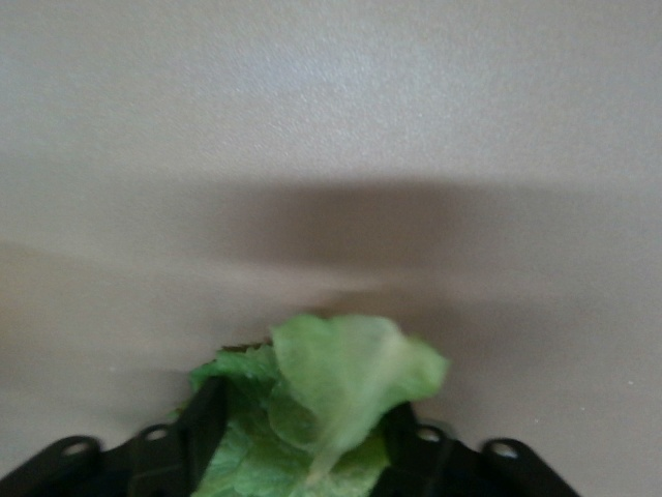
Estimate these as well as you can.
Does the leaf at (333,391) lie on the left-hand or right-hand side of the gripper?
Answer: right
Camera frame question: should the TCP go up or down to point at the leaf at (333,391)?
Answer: up
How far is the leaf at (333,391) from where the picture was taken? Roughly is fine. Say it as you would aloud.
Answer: twelve centimetres
